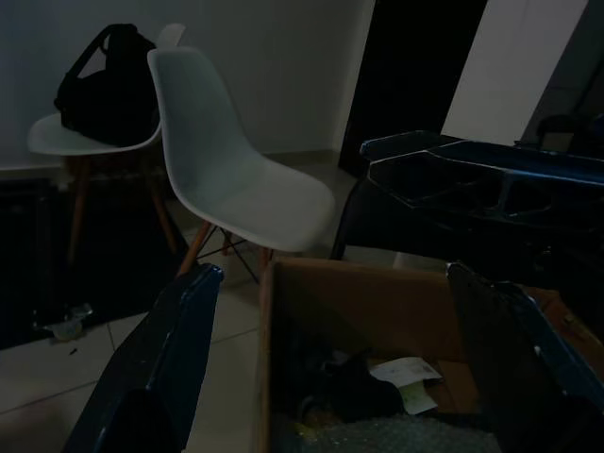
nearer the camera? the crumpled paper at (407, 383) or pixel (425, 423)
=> pixel (425, 423)
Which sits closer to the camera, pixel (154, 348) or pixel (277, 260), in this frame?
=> pixel (154, 348)
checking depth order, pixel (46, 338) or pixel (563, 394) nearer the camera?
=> pixel (563, 394)
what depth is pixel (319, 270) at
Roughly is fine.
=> 22 in
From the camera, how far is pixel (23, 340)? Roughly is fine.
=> 39 in
